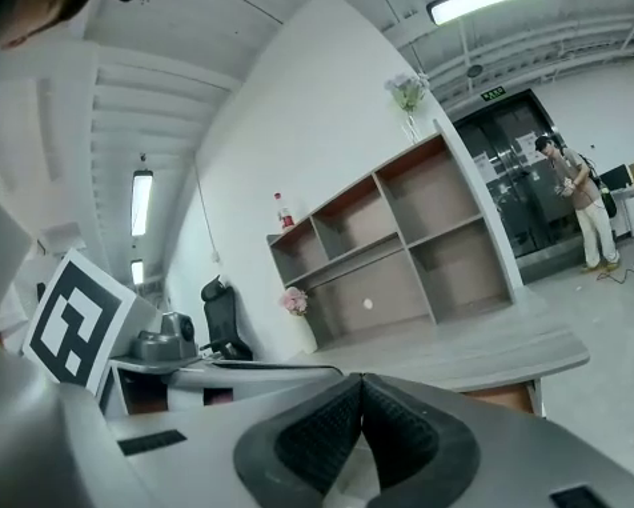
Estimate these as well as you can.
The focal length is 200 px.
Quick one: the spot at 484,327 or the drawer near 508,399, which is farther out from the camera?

spot at 484,327

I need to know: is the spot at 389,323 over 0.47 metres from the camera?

Yes.

